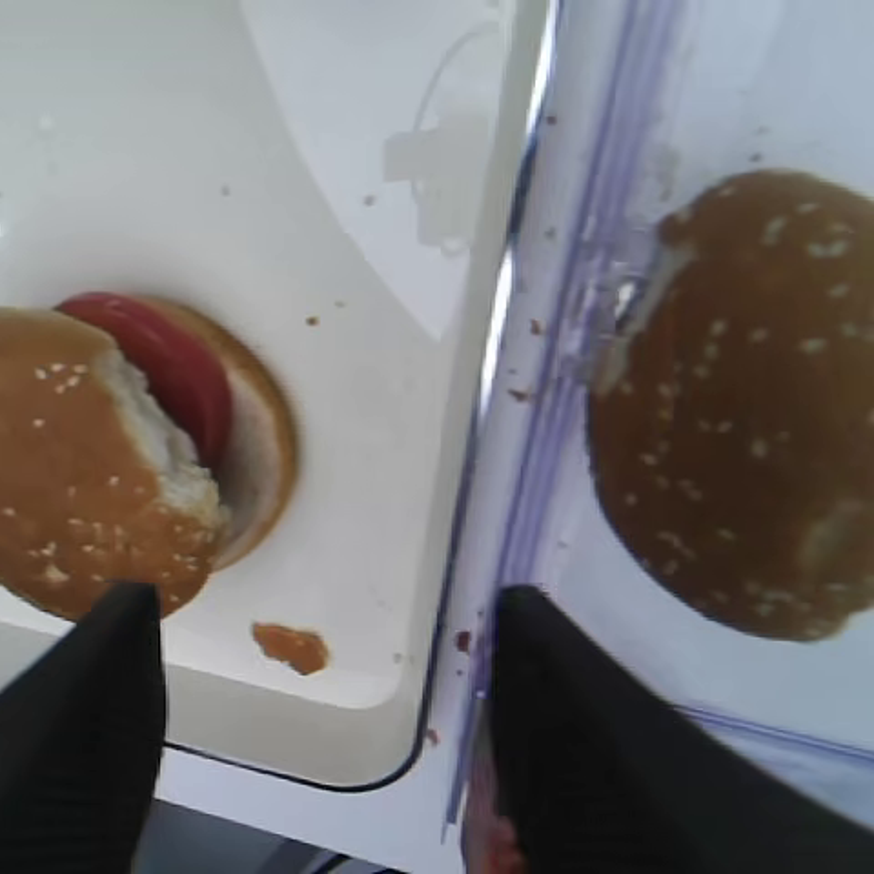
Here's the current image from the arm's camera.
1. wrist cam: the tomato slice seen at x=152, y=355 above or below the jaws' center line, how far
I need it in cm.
Relative to where the jaws point in the wrist view, the tomato slice seen at x=152, y=355 is 0.5 cm up.
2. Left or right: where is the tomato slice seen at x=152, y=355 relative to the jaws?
To reach the tomato slice seen at x=152, y=355, the hand has to go left.
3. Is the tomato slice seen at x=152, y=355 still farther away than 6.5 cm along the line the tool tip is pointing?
yes
